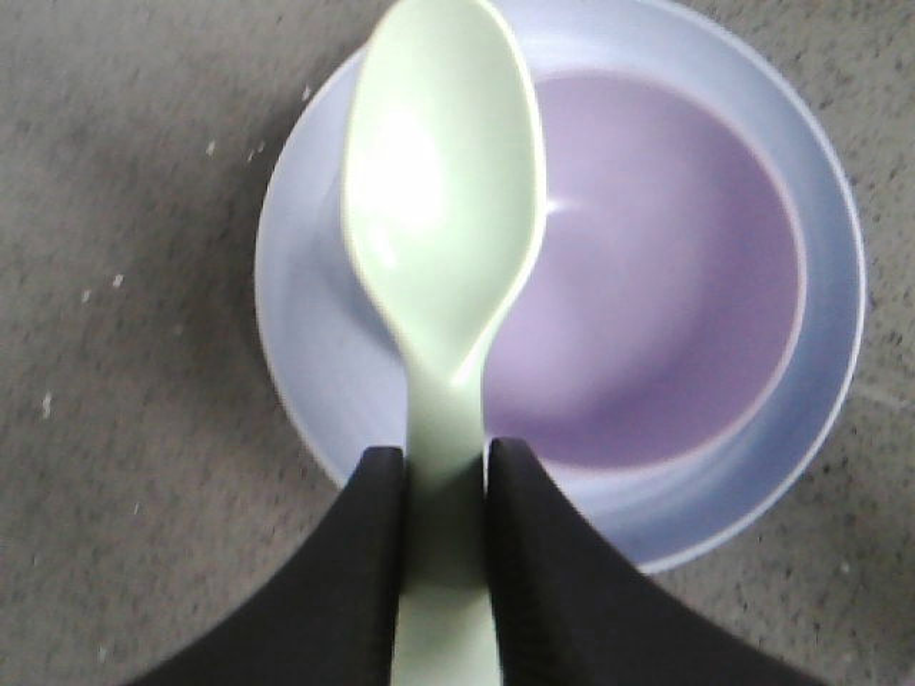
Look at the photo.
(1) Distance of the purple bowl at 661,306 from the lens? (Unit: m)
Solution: Approximately 0.271 m
